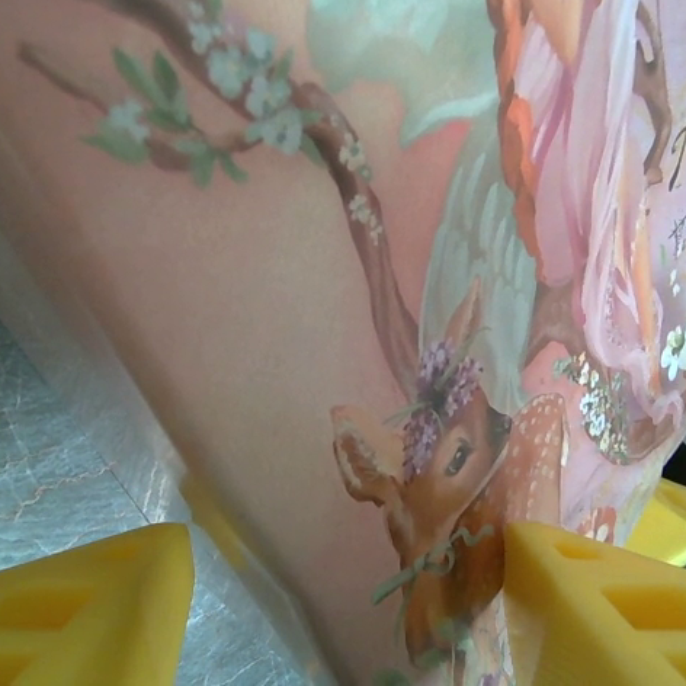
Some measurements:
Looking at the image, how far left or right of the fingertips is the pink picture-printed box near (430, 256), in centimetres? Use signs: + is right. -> 1
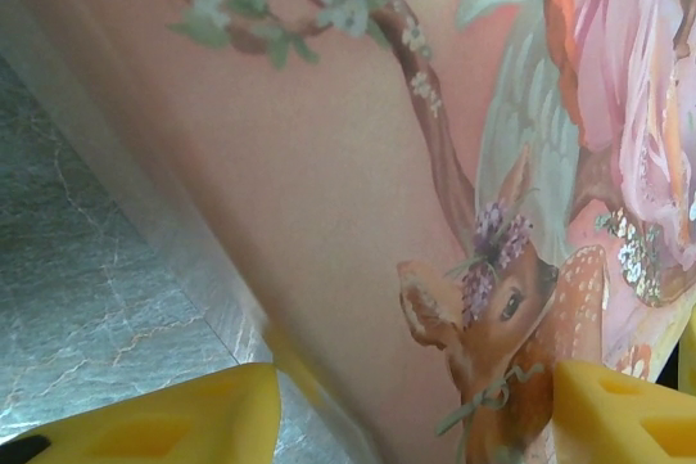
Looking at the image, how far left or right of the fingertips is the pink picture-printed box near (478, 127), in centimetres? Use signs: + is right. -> 1
